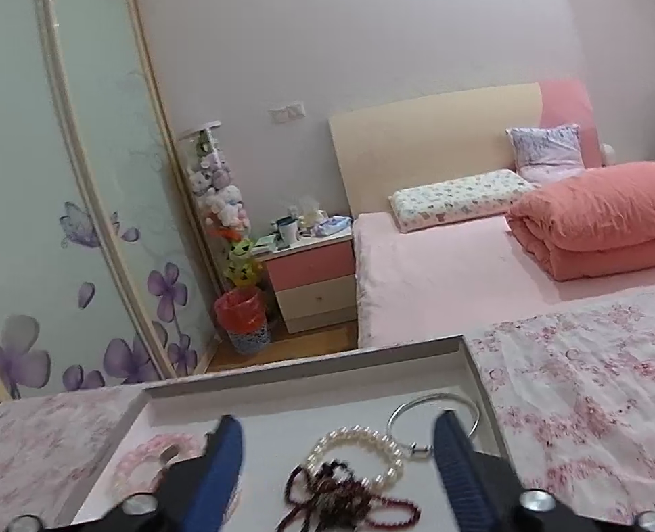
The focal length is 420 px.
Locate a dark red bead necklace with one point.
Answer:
(333, 503)

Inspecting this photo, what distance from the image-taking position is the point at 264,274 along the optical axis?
7.234 ft

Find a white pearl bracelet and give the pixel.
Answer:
(360, 452)

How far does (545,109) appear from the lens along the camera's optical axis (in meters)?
1.95

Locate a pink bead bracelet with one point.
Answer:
(144, 462)

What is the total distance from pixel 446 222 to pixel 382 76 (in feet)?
2.97

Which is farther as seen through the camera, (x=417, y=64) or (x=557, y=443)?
(x=417, y=64)

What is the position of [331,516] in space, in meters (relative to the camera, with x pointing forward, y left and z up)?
(0.226, -0.002, -0.154)

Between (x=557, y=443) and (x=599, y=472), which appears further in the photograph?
(x=557, y=443)

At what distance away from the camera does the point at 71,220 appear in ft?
4.38

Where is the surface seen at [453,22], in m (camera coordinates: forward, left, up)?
(1.924, -0.659, 1.347)

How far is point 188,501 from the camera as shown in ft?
0.24

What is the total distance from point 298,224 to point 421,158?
73.6 centimetres

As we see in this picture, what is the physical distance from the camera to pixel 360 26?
197.7 centimetres

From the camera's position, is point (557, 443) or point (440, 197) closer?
point (557, 443)

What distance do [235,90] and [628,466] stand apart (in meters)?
2.33

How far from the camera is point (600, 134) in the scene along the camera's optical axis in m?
2.01

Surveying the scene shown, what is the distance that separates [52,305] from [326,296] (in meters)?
1.29

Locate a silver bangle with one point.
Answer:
(435, 412)

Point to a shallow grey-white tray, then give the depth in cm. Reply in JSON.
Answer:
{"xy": [467, 372], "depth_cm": 32.4}

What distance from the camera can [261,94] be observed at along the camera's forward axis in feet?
6.99

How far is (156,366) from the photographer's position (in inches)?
65.62

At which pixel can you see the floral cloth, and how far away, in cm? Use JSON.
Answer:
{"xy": [645, 418], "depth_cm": 22.2}
